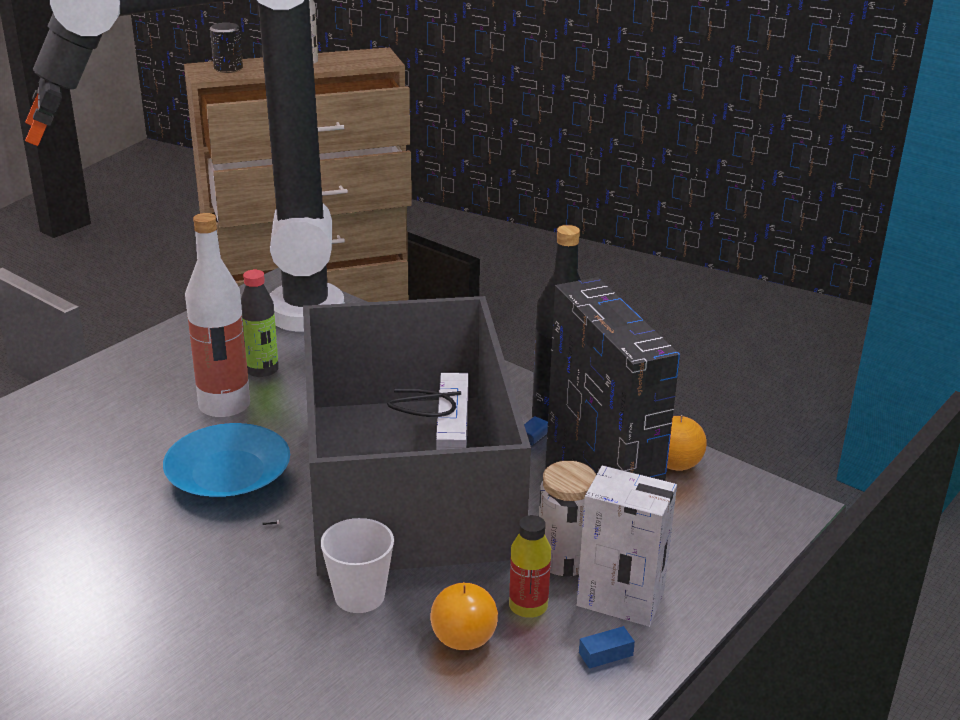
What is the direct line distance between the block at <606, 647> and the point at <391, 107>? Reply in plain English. 6.7ft
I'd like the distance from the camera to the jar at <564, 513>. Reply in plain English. Somewhere near 4.9ft.
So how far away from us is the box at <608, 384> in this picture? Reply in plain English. That's 4.9ft.
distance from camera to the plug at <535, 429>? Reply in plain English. Its depth is about 5.8ft.
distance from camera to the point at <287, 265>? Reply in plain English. It's about 6.5ft away.
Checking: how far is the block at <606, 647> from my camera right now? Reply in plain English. Around 4.6ft.
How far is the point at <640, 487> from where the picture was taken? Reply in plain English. Maybe 4.7ft.
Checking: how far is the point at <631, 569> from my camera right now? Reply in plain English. I'd say 4.7ft.
